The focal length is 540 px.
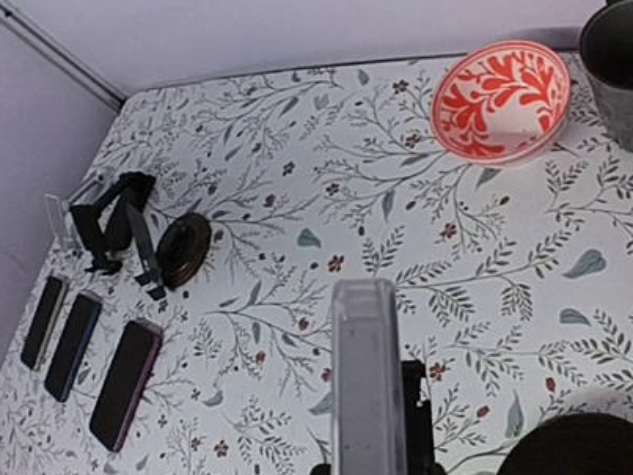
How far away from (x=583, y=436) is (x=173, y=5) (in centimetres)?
64.3

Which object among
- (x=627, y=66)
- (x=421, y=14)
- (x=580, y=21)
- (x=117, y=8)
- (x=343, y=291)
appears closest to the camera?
(x=343, y=291)

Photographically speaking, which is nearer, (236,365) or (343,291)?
(343,291)

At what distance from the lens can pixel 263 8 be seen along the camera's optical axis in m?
0.572

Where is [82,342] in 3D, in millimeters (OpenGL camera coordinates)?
(-312, -139, -659)

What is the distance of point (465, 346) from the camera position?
371 mm

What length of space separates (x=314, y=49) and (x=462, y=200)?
0.967ft

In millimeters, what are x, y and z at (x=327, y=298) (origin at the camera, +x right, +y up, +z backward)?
(9, -53, -465)

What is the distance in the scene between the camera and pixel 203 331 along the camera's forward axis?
1.771ft

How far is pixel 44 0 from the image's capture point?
724 millimetres

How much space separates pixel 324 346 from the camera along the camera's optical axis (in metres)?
0.445

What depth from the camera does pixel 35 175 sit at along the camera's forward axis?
0.888 metres

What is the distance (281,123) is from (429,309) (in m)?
0.309

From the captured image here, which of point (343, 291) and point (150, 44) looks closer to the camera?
point (343, 291)

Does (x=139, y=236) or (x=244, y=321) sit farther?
(x=139, y=236)

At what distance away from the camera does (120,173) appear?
0.809m

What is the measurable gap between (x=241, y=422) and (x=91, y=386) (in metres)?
0.268

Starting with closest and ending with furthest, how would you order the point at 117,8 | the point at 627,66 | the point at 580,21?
1. the point at 627,66
2. the point at 580,21
3. the point at 117,8

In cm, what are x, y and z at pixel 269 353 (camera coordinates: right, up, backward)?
(-4.3, -10.4, -47.7)

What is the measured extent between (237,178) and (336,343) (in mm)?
543

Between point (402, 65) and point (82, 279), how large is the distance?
53.9 cm

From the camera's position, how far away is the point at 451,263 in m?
0.407

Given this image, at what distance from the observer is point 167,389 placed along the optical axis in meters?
0.535
